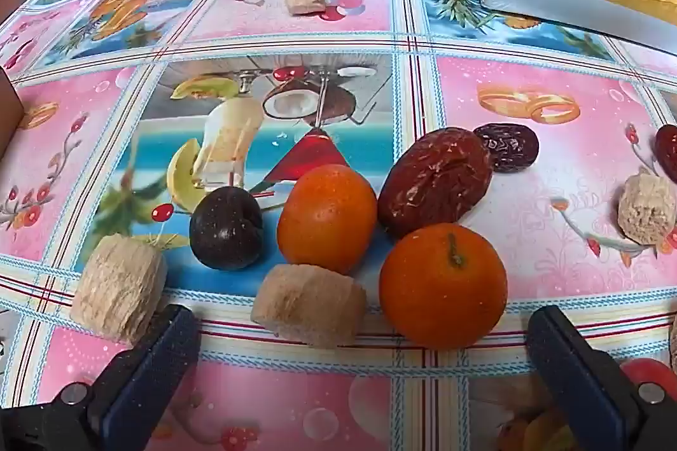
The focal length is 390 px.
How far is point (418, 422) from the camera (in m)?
0.096
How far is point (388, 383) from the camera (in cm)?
10.3
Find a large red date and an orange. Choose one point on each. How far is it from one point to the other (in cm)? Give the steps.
Large red date: at (441, 177), depth ≈ 11.9 cm
Orange: at (441, 277), depth ≈ 9.3 cm
Gap in the image plane ≈ 2.6 cm
Depth gap = 11.9 − 9.3 = 2.6 cm
Straight-line distance = √(gap in the image plane² + depth gap²) = √(2.6² + 2.6²) = 3.7 cm
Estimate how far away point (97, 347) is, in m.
0.104
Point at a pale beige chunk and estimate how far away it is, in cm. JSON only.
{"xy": [119, 289], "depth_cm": 9.3}
